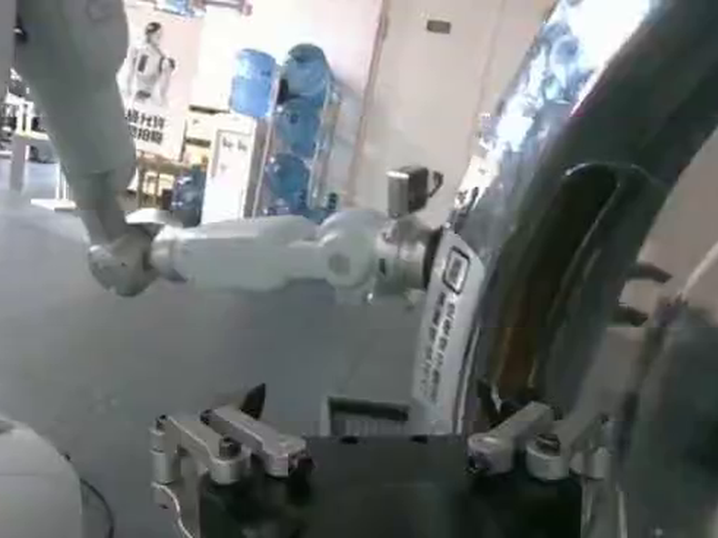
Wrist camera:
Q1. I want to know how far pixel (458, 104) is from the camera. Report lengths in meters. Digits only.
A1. 3.348

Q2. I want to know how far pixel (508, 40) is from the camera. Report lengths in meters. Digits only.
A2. 3.271

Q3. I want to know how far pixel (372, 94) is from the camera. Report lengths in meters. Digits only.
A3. 3.415

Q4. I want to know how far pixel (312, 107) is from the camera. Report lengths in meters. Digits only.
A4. 3.339

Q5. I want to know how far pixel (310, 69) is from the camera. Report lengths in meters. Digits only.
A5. 3.316

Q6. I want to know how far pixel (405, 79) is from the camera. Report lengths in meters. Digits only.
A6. 3.378

